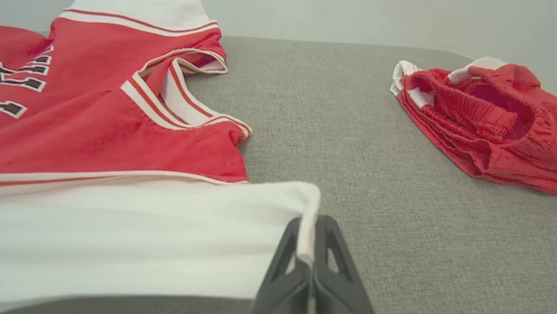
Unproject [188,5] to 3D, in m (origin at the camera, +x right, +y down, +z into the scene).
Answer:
(-0.085, -0.144, 0.387)

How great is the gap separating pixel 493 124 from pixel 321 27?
1.565 ft

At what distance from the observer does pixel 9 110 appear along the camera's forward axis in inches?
9.64

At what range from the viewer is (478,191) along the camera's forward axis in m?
0.223

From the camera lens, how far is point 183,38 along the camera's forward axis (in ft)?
1.157

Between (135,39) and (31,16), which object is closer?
(135,39)

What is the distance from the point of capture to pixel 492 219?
20.4 cm

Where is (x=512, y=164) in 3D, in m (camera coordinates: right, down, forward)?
(0.149, 0.003, 0.214)

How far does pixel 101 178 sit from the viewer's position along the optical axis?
19.8 centimetres

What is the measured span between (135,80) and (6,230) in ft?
0.439

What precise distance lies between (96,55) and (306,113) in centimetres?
17.3

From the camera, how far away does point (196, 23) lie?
1.228 ft

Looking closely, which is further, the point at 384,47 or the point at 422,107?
the point at 384,47

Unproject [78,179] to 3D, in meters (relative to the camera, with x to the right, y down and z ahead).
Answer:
(-0.101, 0.012, 0.196)

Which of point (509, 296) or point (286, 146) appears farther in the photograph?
point (286, 146)

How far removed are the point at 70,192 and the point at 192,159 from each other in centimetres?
6.4

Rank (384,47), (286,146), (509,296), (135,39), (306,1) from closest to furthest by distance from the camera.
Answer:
(509,296), (286,146), (135,39), (384,47), (306,1)

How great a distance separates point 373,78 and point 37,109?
0.274m

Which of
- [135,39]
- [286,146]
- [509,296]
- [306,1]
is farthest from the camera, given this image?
[306,1]

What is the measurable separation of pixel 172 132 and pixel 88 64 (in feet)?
0.384

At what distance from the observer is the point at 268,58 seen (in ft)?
1.271

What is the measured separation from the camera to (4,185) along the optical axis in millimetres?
189

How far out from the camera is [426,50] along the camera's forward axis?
50.5cm
